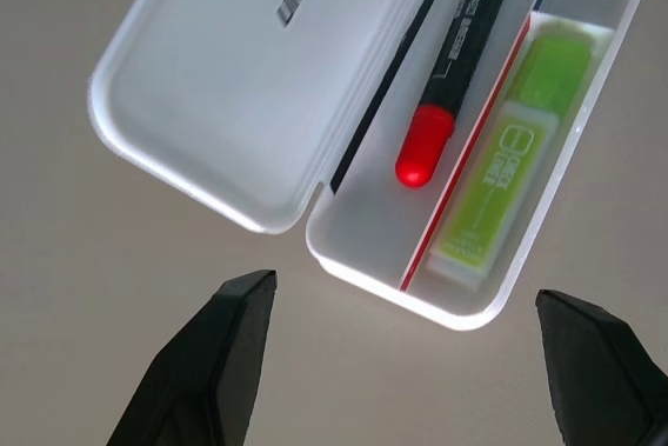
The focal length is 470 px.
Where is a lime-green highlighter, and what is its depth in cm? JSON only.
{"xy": [545, 87], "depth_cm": 19.2}
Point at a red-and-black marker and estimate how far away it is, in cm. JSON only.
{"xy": [432, 126], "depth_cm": 19.7}
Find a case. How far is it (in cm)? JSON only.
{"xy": [254, 100], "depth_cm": 17.7}
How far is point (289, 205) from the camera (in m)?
0.195
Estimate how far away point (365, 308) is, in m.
0.198
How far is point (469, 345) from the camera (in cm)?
18.4
